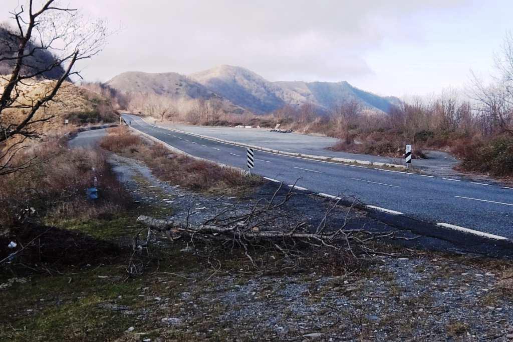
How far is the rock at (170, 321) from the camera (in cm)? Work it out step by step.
Edges: (161, 321), (181, 321)
True size ≈ 20.1 cm
Size in the image = 181 - 161 = 20 px
Focal length ≈ 420 px
Distance = focal length · true size / size in the image = 420 · 20.1 / 20 = 422.1 cm
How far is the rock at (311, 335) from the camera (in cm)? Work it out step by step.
Edges: (303, 336), (321, 335)
True size ≈ 16.6 cm
Size in the image = √((321 - 303)² + (336 - 335)²) = 18 px
Distance = focal length · true size / size in the image = 420 · 16.6 / 18 = 387.3 cm
